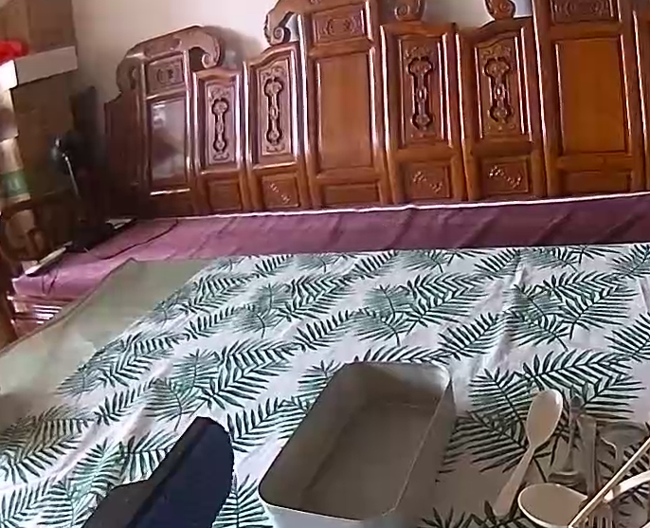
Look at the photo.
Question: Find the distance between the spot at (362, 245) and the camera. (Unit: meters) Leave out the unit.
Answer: 1.386

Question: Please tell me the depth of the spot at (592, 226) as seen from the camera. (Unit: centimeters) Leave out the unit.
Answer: 118.2

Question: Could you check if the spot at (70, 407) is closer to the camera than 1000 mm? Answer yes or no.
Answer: Yes.

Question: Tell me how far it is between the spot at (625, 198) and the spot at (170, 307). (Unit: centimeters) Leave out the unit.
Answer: 106.9

